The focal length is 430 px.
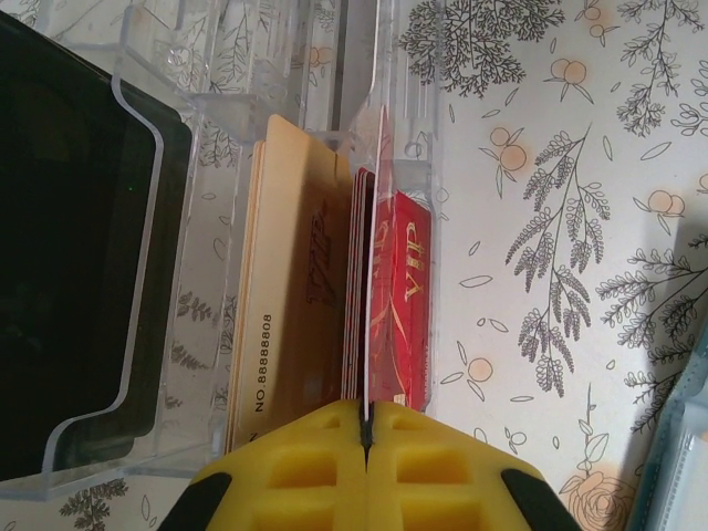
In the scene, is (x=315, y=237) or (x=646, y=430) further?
(x=646, y=430)

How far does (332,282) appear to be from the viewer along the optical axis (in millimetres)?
137

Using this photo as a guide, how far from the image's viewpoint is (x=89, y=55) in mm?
222

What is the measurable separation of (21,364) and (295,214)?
72mm

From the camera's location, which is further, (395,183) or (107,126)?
(395,183)

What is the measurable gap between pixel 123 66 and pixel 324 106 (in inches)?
4.31

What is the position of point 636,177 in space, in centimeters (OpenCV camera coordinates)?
(11.4, -3.6, 17.5)

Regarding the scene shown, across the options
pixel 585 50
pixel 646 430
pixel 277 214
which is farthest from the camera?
pixel 585 50

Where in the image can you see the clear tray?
(145, 278)

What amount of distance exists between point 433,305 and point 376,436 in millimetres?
106

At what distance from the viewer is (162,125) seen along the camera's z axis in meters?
0.114

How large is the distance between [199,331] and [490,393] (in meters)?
0.123

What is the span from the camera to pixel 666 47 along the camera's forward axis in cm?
18.4

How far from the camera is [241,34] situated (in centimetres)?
21.1

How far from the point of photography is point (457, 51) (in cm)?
19.5

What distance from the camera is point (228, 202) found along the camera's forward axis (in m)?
0.195

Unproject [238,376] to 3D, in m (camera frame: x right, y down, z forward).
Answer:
(-0.029, 0.027, 0.105)

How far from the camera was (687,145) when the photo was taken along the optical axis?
0.573 feet
